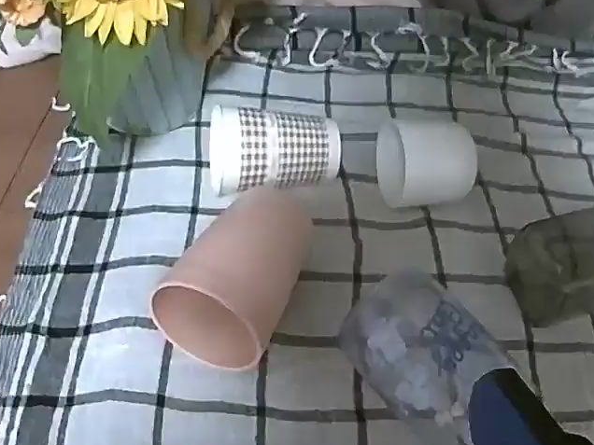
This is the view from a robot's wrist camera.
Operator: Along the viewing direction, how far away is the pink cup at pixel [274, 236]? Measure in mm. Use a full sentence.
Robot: Along the camera's viewing axis, the pink cup at pixel [274, 236] is 347 millimeters out.
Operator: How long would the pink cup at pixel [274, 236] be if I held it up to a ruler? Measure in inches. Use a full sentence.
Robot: Physically, the pink cup at pixel [274, 236] is about 4.7 inches in length.
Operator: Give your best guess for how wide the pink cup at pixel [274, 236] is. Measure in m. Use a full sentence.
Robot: The span of the pink cup at pixel [274, 236] from edge to edge is 0.066 meters.
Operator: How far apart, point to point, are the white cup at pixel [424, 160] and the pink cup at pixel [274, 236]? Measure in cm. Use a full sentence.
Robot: distance from the white cup at pixel [424, 160] to the pink cup at pixel [274, 236] is roughly 13.0 centimeters
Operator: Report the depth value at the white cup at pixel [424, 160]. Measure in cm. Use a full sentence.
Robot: The distance from the camera to the white cup at pixel [424, 160] is 39.1 centimeters.
